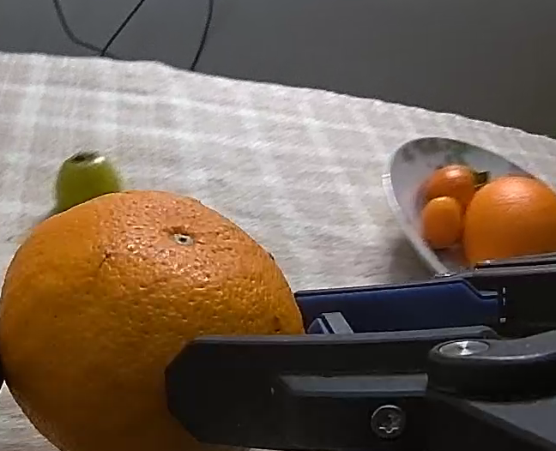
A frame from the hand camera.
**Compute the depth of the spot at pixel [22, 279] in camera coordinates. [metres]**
0.099 m

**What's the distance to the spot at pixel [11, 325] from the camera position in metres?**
0.096 m

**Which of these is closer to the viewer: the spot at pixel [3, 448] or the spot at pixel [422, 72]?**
the spot at pixel [3, 448]

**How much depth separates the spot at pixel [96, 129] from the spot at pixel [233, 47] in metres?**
0.384 m

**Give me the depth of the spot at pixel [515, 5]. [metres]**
0.758 m

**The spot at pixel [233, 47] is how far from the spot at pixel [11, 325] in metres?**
0.638 m

